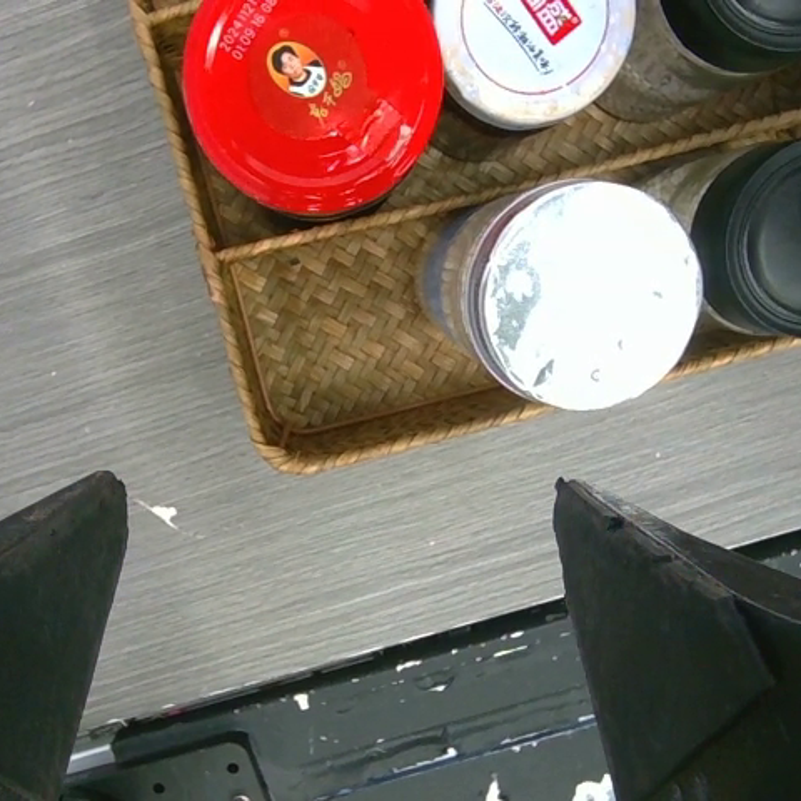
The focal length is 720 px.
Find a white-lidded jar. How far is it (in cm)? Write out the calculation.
Location: (559, 279)
Endpoints: (530, 193), (602, 408)
Size in the image = sqrt((602 - 530)**2 + (408 - 193)**2) = 227 px
Physical size ~ 5.6 cm
Depth = focal length * physical size / size in the image = 720 * 5.6 / 227 = 17.8 cm
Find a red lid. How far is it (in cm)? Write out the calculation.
Location: (312, 74)
Endpoints: (187, 108), (438, 108)
Size in the image = 438 - 187 = 251 px
Physical size ~ 6.3 cm
Depth = focal length * physical size / size in the image = 720 * 6.3 / 251 = 18.1 cm
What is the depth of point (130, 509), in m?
0.345
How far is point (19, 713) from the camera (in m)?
0.102
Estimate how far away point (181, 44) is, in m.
0.263
